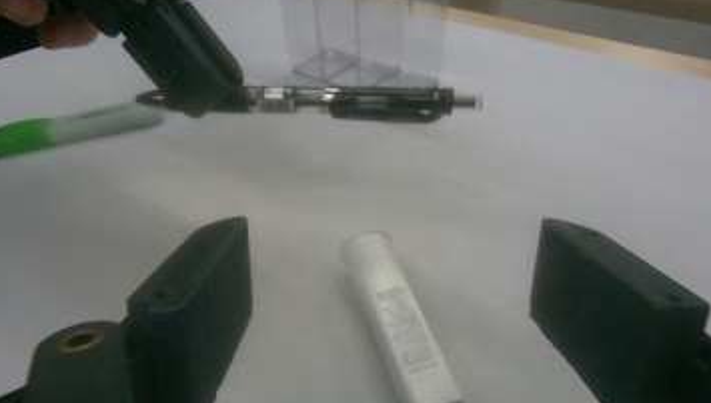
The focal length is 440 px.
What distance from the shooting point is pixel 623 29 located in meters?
1.784

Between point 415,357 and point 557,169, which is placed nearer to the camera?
point 415,357

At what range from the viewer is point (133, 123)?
0.335 metres

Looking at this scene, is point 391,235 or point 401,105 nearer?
point 401,105

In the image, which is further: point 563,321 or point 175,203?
point 175,203

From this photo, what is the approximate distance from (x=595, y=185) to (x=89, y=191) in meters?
0.325

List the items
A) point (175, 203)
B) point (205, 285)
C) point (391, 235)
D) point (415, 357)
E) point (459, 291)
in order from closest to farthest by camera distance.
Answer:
point (205, 285)
point (415, 357)
point (459, 291)
point (391, 235)
point (175, 203)

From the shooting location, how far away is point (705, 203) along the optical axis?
25.6cm

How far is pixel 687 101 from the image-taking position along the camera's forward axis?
342 millimetres

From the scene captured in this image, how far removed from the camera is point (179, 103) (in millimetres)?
182

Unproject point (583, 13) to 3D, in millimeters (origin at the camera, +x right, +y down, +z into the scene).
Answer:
(995, -820, 1921)

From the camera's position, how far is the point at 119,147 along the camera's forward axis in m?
0.321

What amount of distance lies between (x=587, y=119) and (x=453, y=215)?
0.505ft

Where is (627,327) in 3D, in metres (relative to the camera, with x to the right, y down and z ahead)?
(0.044, 0.021, 0.070)

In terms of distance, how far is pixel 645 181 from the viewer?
0.272 meters

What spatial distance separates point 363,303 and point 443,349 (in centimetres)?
4.1

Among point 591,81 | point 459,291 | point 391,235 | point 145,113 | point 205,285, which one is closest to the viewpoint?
point 205,285

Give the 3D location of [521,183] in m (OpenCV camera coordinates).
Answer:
(0.104, -0.011, 0.275)

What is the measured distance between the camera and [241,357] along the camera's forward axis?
0.191 meters

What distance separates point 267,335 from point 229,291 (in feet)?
0.412

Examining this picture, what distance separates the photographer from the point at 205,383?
71mm

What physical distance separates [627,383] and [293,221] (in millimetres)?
203

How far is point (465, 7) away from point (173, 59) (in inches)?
77.59
